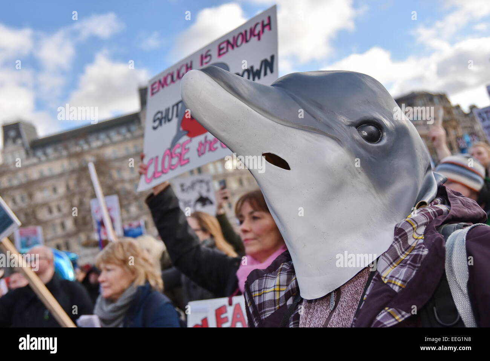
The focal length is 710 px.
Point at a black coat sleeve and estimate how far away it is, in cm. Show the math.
Pixel: (191, 248)
Edge pixels: (149, 195), (230, 294)
Span in the image = √((230 − 149)² + (294 − 195)²) = 128 px
Actual span ≈ 44.6 cm
Depth = focal length × actual span ÷ span in the image = 710 × 44.6 ÷ 128 = 247.4 cm
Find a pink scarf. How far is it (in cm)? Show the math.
Pixel: (255, 266)
Edge pixels: (238, 278), (285, 245)
Span in the image = √((285 − 238)² + (278 − 245)²) = 57 px
Actual span ≈ 19.3 cm
Depth = focal length × actual span ÷ span in the image = 710 × 19.3 ÷ 57 = 240.4 cm
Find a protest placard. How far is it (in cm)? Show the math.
Pixel: (171, 113)
Edge pixels: (137, 189), (274, 6)
Span in the image = √((274 − 137)² + (189 − 6)²) = 229 px
Actual span ≈ 87.5 cm
Depth = focal length × actual span ÷ span in the image = 710 × 87.5 ÷ 229 = 271.3 cm
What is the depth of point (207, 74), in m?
1.429
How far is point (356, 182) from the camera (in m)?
1.435
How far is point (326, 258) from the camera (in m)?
1.449
